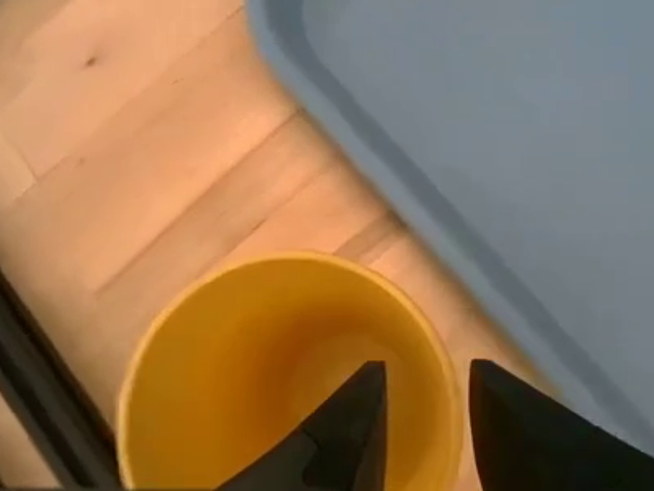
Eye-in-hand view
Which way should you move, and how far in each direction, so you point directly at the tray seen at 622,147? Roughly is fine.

About 10 centimetres to the right and 4 centimetres up.

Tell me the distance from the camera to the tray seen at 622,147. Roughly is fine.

Depth: 23 centimetres.

